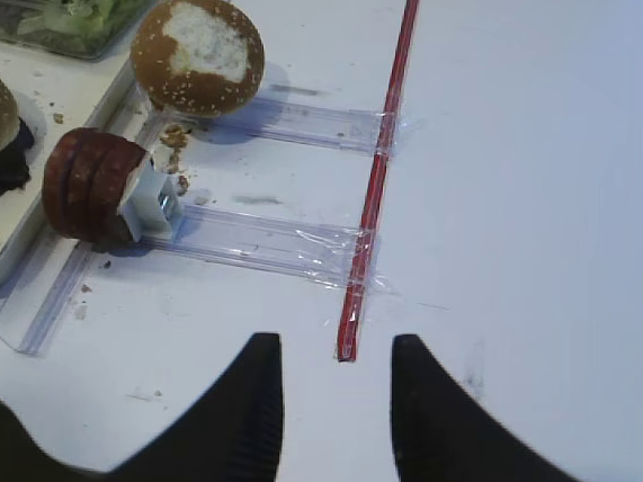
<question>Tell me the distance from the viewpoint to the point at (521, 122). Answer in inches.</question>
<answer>I'd estimate 15.9 in.</answer>
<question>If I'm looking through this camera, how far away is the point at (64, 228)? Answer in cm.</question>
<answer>The point at (64, 228) sits about 30.8 cm away.</answer>
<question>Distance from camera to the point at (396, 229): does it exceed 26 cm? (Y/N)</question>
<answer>Y</answer>
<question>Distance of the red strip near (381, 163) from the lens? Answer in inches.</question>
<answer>Maybe 15.0 in.</answer>
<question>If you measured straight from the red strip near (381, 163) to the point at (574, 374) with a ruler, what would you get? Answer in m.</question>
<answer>0.178 m</answer>
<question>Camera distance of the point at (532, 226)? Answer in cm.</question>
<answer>It's 35.0 cm away.</answer>
